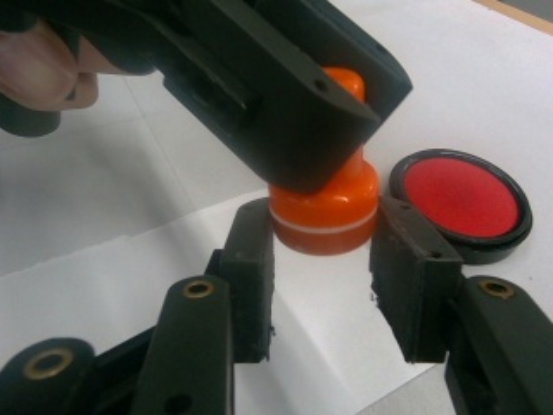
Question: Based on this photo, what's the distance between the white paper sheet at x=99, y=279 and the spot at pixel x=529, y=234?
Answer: Close to 18.9cm.

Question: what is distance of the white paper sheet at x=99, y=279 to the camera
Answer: It's 15.7cm away.

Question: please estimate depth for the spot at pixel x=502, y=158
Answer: Around 22.1cm.

